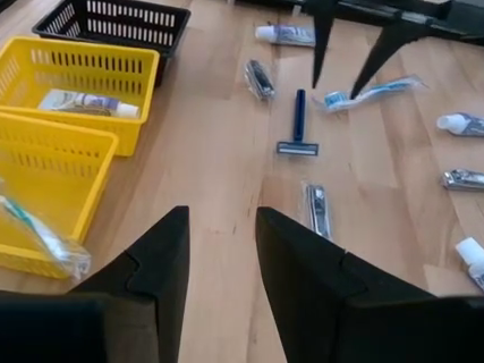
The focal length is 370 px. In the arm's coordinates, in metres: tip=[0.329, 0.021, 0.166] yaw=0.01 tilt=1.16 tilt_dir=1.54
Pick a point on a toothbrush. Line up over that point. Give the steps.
Toothbrush: at (26, 220)
Where the gripper would land: below the image
Error right in the image ≈ -0.105 m
Error up in the image ≈ 0.078 m
Image right, in the arm's axes = (cos(yaw), sin(yaw)) = (cos(0.01), sin(0.01)) = (1.000, 0.010)
Image up, in the arm's axes = (-sin(yaw), cos(yaw)) = (-0.010, 1.000)
Move = error right × image right + error up × image up = -0.105 × (1.000, 0.010) + 0.078 × (-0.010, 1.000) = (-0.106, 0.077) m
Target = tip + move = (0.329, 0.021) + (-0.106, 0.077) = (0.223, 0.098) m
Distance to move = √((-0.106)² + 0.077²) = 0.131 m
Lined up to begin with (within 0.02 m)? 0.131 ≥ 0.02, so no
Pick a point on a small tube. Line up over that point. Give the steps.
Small tube: at (85, 102)
Where the gripper would land: below the image
Error right in the image ≈ -0.104 m
Error up in the image ≈ 0.241 m
Image right, in the arm's axes = (cos(yaw), sin(yaw)) = (cos(0.01), sin(0.01)) = (1.000, 0.010)
Image up, in the arm's axes = (-sin(yaw), cos(yaw)) = (-0.010, 1.000)
Move = error right × image right + error up × image up = -0.104 × (1.000, 0.010) + 0.241 × (-0.010, 1.000) = (-0.106, 0.240) m
Target = tip + move = (0.329, 0.021) + (-0.106, 0.240) = (0.223, 0.261) m
Distance to move = √((-0.106)² + 0.240²) = 0.262 m
Lined up to begin with (within 0.02 m)? 0.262 ≥ 0.02, so no
